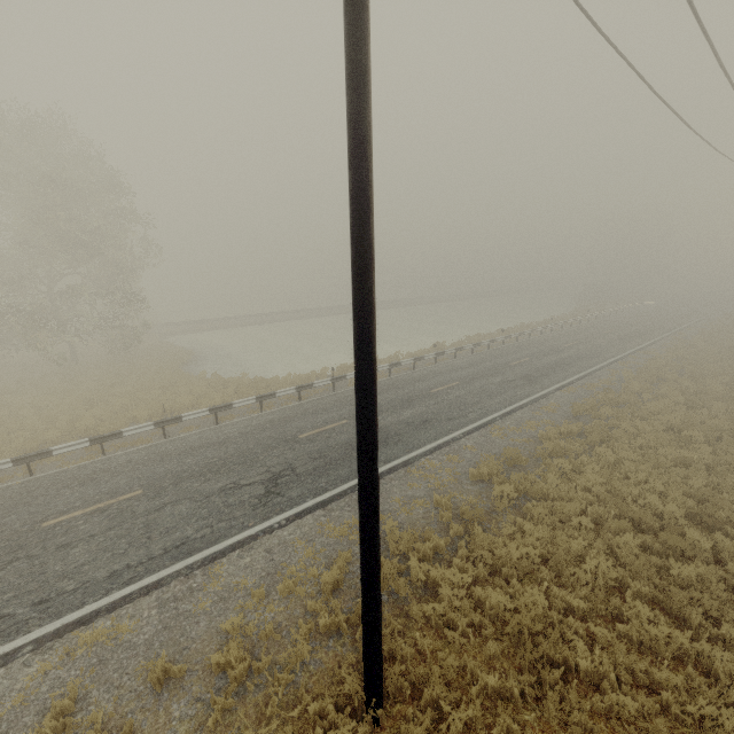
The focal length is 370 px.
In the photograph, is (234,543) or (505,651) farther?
(234,543)

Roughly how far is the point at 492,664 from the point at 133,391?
68.4ft

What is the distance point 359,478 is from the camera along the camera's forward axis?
4.34 m

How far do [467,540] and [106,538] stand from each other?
860 centimetres

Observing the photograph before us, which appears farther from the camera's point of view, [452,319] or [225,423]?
[452,319]

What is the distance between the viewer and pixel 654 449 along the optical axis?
12.8 meters

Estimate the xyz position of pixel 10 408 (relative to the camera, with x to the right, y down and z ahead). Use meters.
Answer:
(-17.86, 2.10, 18.41)

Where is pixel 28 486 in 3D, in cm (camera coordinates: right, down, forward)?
(-1040, 368, 1127)

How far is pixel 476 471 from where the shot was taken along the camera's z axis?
1121 cm

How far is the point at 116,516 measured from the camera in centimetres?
962

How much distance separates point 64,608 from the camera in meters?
7.12

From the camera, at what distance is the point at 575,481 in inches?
423

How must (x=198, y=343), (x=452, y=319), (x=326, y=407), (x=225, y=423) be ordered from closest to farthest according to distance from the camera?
(x=225, y=423), (x=326, y=407), (x=198, y=343), (x=452, y=319)

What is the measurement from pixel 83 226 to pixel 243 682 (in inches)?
1093

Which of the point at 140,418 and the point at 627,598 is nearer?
the point at 627,598

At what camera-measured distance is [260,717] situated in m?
5.50

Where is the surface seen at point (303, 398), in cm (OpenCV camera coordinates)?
(-322, 160, 1856)

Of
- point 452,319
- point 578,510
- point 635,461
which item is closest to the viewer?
point 578,510
